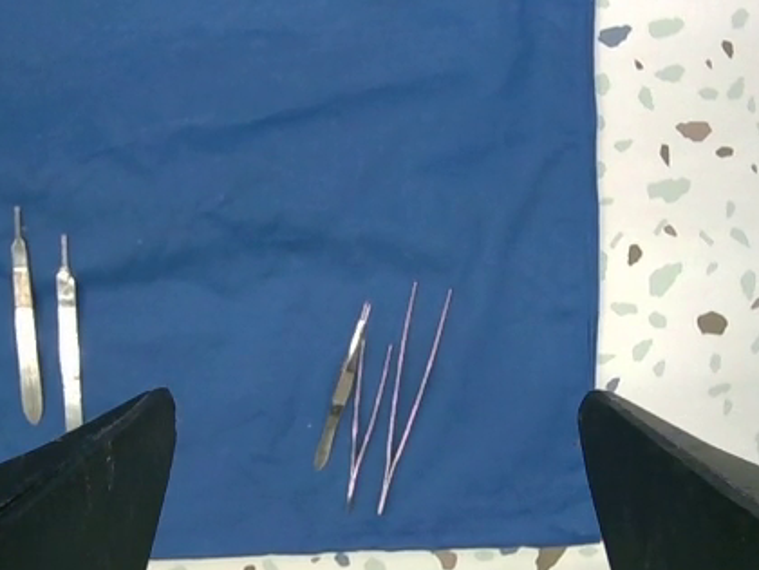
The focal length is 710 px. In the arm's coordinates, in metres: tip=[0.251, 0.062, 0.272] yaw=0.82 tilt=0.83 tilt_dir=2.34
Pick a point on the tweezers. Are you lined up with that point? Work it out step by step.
Tweezers: at (346, 375)
Where the gripper would land if it went straight down: (355, 332)
Offset right in the picture ~ -0.005 m
Offset up in the picture ~ -0.024 m
Picture right, in the arm's axes = (cos(yaw), sin(yaw)) = (cos(0.82), sin(0.82)) = (0.682, 0.731)
Picture up, in the arm's axes = (-sin(yaw), cos(yaw)) = (-0.731, 0.682)
Move = offset right * picture right + offset up * picture up = -0.005 * (0.682, 0.731) + (-0.024) * (-0.731, 0.682) = (0.014, -0.020) m
Target = tip + move = (0.251, 0.062) + (0.014, -0.020) = (0.265, 0.042) m
Distance to move = sqrt(0.014**2 + (-0.020)**2) = 0.024 m
Lined up (within 0.02 m)? 0.024 >= 0.02, so no
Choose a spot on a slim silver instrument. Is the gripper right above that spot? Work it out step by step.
Slim silver instrument: at (20, 270)
Where the gripper would land if it went straight down: (355, 332)
Offset right in the picture ~ -0.182 m
Offset up in the picture ~ 0.034 m
Picture right, in the arm's axes = (cos(yaw), sin(yaw)) = (cos(0.82), sin(0.82)) = (0.682, 0.731)
Picture up, in the arm's axes = (-sin(yaw), cos(yaw)) = (-0.731, 0.682)
Move = offset right * picture right + offset up * picture up = -0.182 * (0.682, 0.731) + 0.034 * (-0.731, 0.682) = (-0.149, -0.110) m
Target = tip + move = (0.251, 0.062) + (-0.149, -0.110) = (0.102, -0.048) m
Distance to move = sqrt((-0.149)**2 + (-0.110)**2) = 0.185 m
Lined up (within 0.02 m)? 0.185 >= 0.02, so no
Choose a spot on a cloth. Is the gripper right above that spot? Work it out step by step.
Cloth: at (286, 98)
Where the gripper would land if it went straight down: (355, 332)
Offset right in the picture ~ -0.038 m
Offset up in the picture ~ 0.127 m
Picture right, in the arm's axes = (cos(yaw), sin(yaw)) = (cos(0.82), sin(0.82)) = (0.682, 0.731)
Picture up, in the arm's axes = (-sin(yaw), cos(yaw)) = (-0.731, 0.682)
Move = offset right * picture right + offset up * picture up = -0.038 * (0.682, 0.731) + 0.127 * (-0.731, 0.682) = (-0.119, 0.059) m
Target = tip + move = (0.251, 0.062) + (-0.119, 0.059) = (0.132, 0.121) m
Distance to move = sqrt((-0.119)**2 + 0.059**2) = 0.133 m
Lined up (within 0.02 m)? 0.133 >= 0.02, so no
